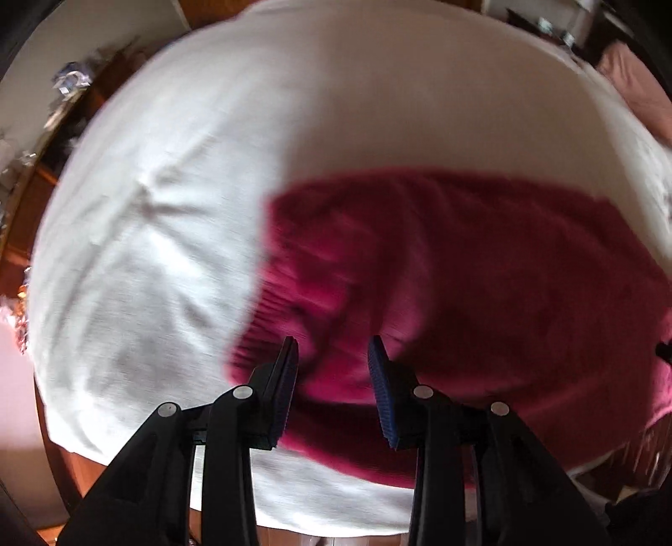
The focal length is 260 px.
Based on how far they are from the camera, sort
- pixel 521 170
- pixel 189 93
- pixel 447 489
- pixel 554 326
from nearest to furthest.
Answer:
pixel 447 489
pixel 554 326
pixel 521 170
pixel 189 93

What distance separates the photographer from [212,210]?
0.749ft

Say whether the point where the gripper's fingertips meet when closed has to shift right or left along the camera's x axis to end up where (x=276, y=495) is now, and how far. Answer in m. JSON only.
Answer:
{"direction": "left", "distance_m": 0.052}

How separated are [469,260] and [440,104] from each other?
0.584 ft

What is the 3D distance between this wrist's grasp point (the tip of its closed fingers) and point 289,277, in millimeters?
56

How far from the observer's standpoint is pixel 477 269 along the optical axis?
0.167 m

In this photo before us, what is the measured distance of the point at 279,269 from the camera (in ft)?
0.538

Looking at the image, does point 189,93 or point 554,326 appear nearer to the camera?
point 554,326

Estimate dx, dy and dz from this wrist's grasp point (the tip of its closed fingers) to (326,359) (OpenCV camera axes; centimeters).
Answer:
(-0.5, 1.5, 2.7)

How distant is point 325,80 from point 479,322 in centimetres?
28.4

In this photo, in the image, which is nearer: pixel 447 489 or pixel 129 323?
pixel 447 489

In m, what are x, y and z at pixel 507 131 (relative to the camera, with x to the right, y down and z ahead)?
(0.188, -0.161, 0.202)

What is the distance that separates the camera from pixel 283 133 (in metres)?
0.225

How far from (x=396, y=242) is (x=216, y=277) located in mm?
161

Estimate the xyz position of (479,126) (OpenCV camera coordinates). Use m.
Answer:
(0.151, -0.160, 0.206)

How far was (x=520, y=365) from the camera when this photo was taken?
5.96 inches

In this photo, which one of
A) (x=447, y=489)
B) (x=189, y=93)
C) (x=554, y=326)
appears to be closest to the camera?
(x=447, y=489)

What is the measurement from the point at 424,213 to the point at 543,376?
0.531 ft

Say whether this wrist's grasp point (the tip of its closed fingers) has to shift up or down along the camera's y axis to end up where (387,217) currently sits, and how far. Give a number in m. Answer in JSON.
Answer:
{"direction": "up", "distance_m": 0.076}

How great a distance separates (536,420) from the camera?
13.9 centimetres

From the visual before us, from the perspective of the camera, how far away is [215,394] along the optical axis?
199 mm

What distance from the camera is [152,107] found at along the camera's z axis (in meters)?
0.248

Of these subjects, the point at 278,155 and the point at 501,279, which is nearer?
the point at 501,279

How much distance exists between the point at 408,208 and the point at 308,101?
0.171 meters

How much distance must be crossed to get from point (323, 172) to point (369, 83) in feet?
0.425

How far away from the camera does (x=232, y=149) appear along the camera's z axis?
9.15 inches

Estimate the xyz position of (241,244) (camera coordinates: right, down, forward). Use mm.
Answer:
(-83, -32, 221)
